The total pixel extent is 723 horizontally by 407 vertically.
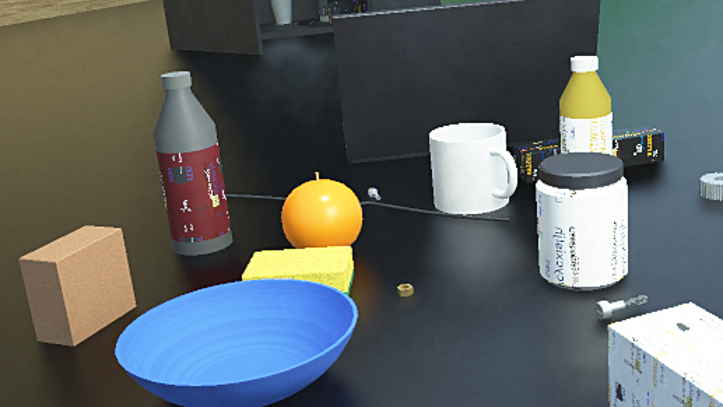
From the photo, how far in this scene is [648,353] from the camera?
559 mm

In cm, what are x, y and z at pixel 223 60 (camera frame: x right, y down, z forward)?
(-34.5, -35.7, 235.8)

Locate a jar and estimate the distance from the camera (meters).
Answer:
(582,220), 0.805 meters

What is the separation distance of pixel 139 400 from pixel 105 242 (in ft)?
0.615

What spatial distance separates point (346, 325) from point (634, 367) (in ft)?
0.792

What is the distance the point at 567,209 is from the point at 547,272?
0.070 meters

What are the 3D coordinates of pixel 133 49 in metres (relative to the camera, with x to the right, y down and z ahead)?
(-0.652, -0.441, 2.720)

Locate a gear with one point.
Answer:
(718, 186)

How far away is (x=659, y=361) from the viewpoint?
0.549m

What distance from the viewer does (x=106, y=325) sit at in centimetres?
86.9

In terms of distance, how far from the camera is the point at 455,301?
0.839 m

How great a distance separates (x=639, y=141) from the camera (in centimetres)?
116.8

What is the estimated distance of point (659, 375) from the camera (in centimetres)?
55.2

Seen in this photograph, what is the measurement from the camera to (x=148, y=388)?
665 millimetres

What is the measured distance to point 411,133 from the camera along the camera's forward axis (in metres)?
1.292

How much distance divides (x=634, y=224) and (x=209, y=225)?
0.456 metres
